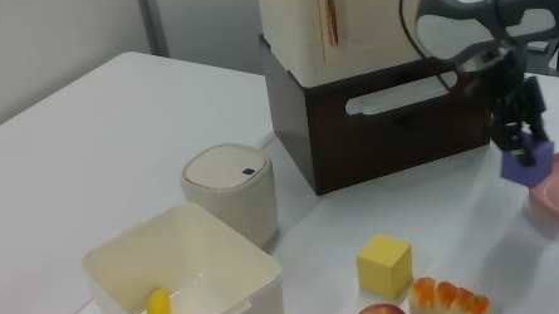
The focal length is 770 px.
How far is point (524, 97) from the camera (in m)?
1.15
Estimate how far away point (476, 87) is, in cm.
112.8
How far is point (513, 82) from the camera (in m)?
1.11
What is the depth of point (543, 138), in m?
1.19
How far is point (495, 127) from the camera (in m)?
1.11
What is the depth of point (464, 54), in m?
0.96
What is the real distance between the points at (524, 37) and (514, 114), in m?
0.27
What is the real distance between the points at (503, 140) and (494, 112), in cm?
4.3
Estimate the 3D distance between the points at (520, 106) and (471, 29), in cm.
26.8
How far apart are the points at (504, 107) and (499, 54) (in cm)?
8.4
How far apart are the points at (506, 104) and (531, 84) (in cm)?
8.0
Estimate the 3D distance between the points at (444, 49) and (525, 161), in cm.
28.1
